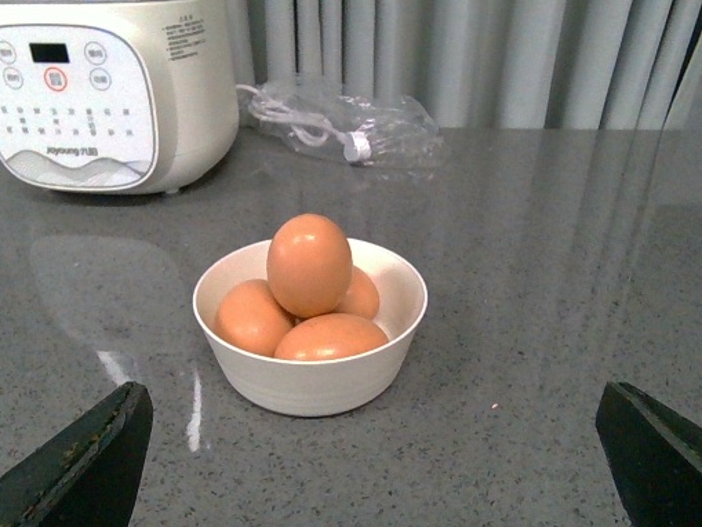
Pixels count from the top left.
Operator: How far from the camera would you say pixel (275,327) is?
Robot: It's roughly 26.6 cm from the lens.
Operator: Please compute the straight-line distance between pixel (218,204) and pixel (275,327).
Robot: The distance is about 24.9 cm.
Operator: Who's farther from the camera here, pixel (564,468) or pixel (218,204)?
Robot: Probably pixel (218,204).
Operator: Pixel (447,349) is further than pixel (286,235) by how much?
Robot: Depth difference is 5.8 cm.
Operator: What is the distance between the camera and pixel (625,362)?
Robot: Somewhere near 30.6 cm.
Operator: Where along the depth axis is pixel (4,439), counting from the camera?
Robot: That's 24.4 cm.
